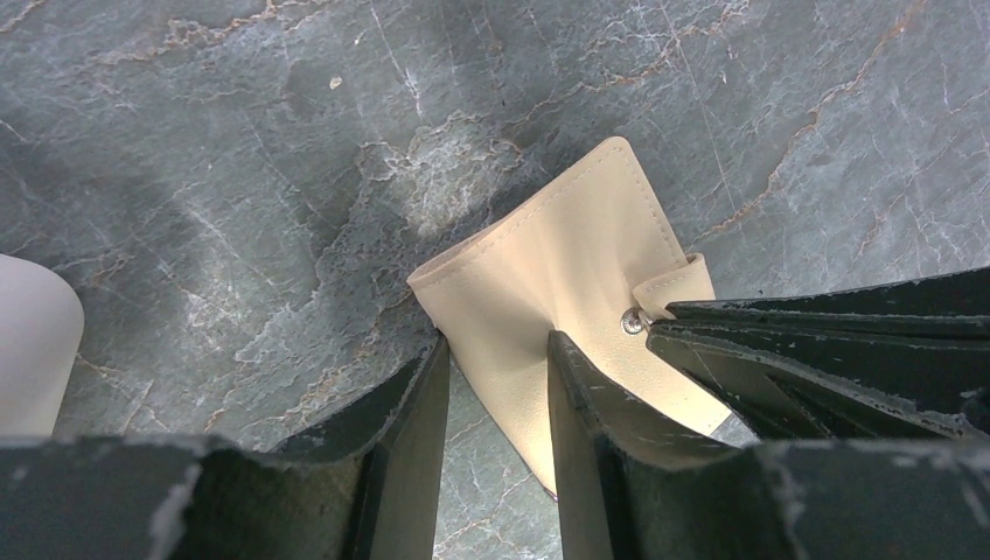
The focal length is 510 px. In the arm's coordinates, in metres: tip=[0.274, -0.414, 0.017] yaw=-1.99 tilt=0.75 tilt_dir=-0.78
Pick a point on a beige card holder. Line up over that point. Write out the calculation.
Beige card holder: at (579, 259)
Going straight down, the gripper lands at: (496, 344)
Error right in the picture ≈ 0.023 m
Error up in the picture ≈ 0.024 m
Picture right, in the arm's axes = (cos(yaw), sin(yaw)) = (cos(-1.99), sin(-1.99)) = (-0.407, -0.913)
Picture up, in the arm's axes = (-sin(yaw), cos(yaw)) = (0.913, -0.407)
Move = error right × picture right + error up × picture up = 0.023 × (-0.407, -0.913) + 0.024 × (0.913, -0.407) = (0.013, -0.031) m
Goal = tip + move = (0.274, -0.414) + (0.013, -0.031) = (0.287, -0.445) m
Distance to move = √(0.013² + (-0.031)²) = 0.034 m
Already lined up (within 0.02 m)? 0.034 ≥ 0.02, so no
